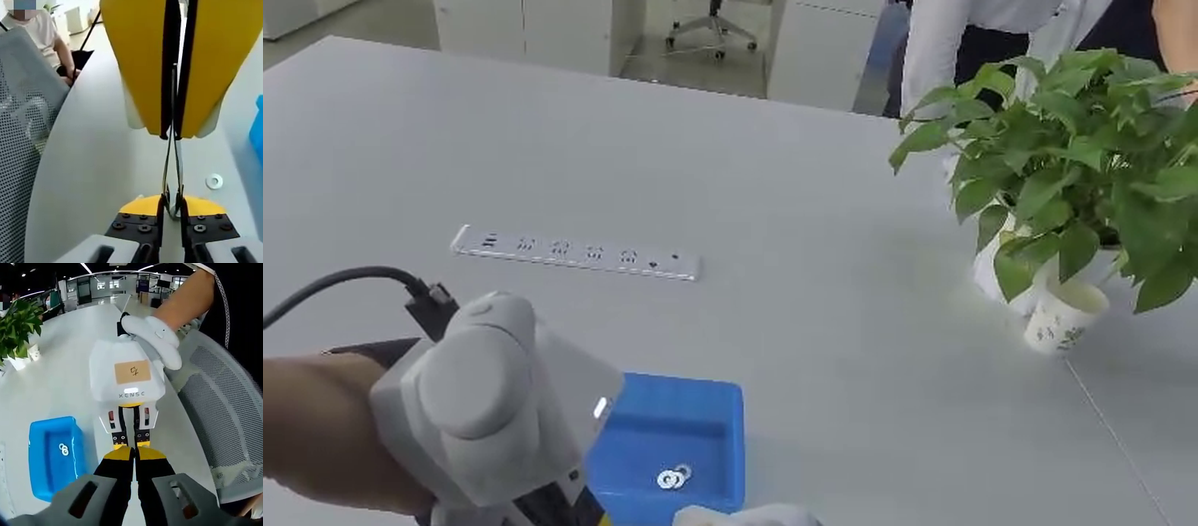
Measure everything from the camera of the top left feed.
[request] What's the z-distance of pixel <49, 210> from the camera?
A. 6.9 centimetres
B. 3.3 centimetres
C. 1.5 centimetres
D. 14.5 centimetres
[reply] D
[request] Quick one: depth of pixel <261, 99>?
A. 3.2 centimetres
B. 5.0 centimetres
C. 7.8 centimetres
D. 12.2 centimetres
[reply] D
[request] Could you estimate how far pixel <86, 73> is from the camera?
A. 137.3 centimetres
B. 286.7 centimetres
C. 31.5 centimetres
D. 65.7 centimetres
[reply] C
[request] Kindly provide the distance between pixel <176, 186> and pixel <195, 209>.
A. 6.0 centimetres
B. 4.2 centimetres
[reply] A
